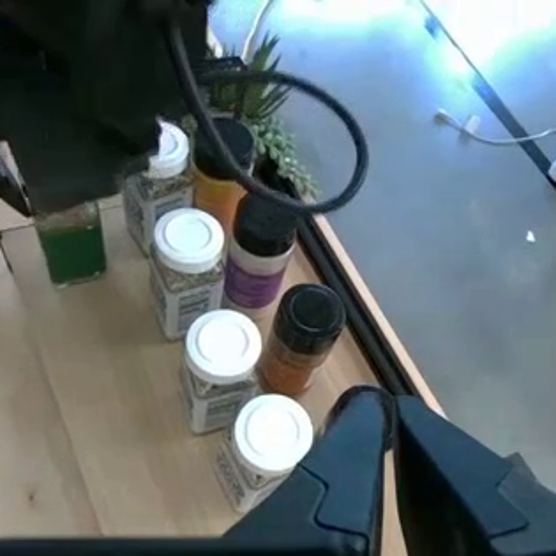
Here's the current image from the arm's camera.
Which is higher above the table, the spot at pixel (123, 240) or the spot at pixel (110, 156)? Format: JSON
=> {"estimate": "spot at pixel (110, 156)"}
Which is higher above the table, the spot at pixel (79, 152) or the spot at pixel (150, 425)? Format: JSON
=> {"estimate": "spot at pixel (79, 152)"}
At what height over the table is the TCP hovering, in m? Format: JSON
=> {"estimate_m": 0.356}
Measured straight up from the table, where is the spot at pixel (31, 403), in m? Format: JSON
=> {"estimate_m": 0.000}
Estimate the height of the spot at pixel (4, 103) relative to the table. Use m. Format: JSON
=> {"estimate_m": 0.252}
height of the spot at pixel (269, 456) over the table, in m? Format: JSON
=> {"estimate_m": 0.147}
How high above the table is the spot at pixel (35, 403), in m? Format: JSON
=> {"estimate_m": 0.000}
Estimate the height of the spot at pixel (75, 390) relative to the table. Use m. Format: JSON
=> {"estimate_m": 0.042}
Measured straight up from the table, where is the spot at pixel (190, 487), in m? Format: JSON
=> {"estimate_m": 0.041}
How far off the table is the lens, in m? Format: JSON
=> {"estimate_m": 0.455}
